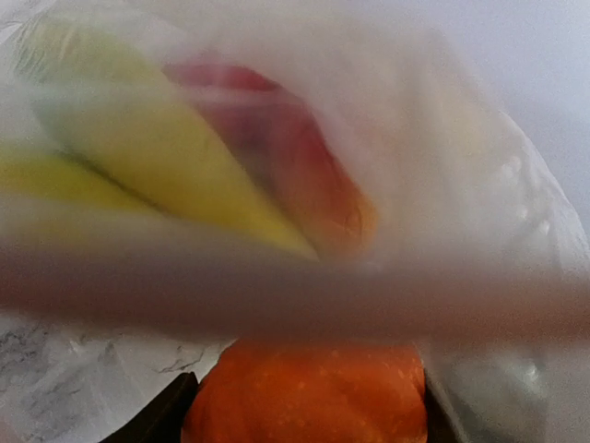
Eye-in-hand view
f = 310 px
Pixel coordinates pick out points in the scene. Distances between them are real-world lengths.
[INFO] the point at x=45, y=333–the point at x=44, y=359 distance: 1.2 centimetres
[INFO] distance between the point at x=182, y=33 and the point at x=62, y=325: 21.5 centimetres
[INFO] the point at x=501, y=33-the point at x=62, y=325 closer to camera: the point at x=62, y=325
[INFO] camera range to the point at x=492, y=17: 34.5 centimetres
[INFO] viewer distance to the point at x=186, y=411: 7.0 centimetres
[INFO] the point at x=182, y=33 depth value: 19.8 centimetres
